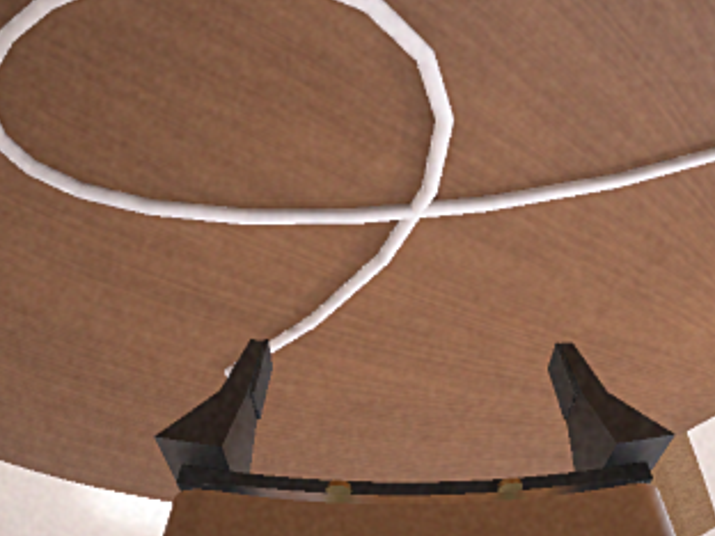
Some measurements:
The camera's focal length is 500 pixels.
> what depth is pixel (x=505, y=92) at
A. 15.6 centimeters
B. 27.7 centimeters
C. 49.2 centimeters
A.
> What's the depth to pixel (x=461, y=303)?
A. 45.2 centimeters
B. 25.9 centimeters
B.
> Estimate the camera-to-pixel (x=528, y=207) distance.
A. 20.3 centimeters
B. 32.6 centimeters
A.
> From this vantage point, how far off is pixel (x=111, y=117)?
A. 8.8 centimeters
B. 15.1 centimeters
B.
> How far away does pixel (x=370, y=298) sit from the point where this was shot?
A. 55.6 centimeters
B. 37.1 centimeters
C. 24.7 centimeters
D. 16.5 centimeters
C.
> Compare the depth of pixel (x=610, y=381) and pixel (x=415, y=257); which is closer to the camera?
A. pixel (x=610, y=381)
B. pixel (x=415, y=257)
B.
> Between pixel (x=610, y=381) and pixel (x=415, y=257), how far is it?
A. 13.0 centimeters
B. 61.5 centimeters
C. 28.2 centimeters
C.
